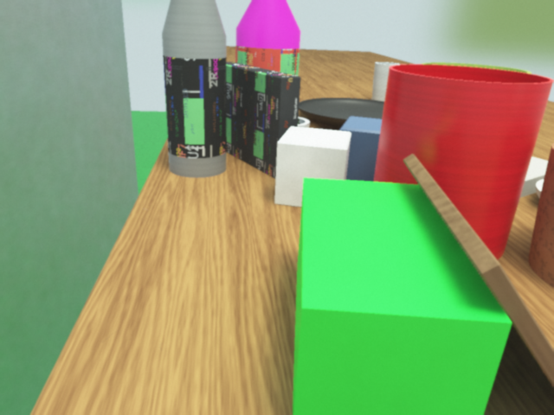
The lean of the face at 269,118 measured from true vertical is 0 deg.
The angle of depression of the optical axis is 23 deg.
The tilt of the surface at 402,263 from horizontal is 0 deg.
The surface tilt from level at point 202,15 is 72 deg.
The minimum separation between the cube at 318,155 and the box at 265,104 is 0.9 cm.
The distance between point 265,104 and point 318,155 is 7.7 cm.
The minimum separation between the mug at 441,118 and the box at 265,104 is 8.0 cm.
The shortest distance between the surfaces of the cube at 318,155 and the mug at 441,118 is 1.9 cm.
